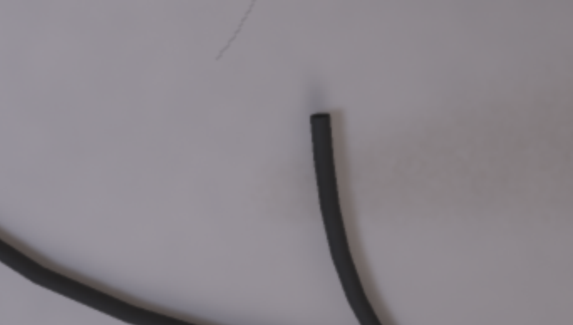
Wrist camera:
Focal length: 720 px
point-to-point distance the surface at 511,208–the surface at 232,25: 0.098 meters.
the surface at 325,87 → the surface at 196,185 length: 0.048 meters.
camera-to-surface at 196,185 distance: 0.215 meters.
